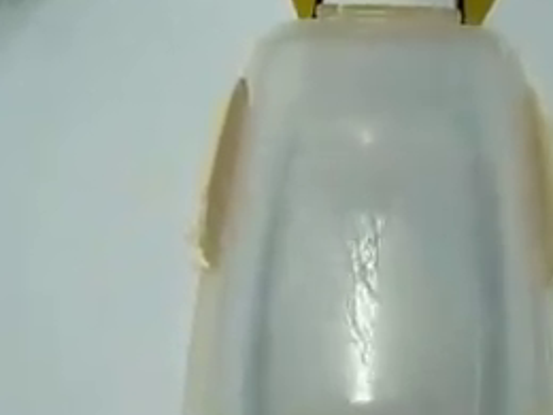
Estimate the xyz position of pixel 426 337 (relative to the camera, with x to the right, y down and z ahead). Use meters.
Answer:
(0.056, 0.049, 0.157)

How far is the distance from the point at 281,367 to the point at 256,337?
0.052ft

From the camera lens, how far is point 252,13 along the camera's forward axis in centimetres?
30.5

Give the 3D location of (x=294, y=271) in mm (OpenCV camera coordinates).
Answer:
(7, 26, 181)

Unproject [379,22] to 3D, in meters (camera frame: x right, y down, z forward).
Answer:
(0.041, -0.082, 0.182)

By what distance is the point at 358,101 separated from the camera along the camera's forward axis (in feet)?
0.69

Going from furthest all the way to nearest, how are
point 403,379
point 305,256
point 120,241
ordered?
point 120,241 > point 305,256 > point 403,379

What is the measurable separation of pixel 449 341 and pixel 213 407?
9.8 cm

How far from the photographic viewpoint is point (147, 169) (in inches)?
9.94

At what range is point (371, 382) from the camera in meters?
0.15

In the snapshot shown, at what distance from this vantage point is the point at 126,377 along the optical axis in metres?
0.20

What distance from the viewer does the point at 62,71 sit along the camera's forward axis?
0.33m

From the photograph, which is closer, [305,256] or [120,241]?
[305,256]

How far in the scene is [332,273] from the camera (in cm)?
17.7

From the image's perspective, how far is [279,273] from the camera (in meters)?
0.18

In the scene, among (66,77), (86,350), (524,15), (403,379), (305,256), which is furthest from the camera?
(66,77)

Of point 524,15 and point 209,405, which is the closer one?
point 209,405

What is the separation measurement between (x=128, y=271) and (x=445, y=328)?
6.17 inches

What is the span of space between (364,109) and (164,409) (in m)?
0.17

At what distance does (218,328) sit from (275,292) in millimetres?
28

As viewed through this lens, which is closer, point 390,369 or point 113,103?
point 390,369

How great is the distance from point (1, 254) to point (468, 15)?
29.0cm

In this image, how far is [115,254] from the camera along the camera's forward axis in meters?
0.23
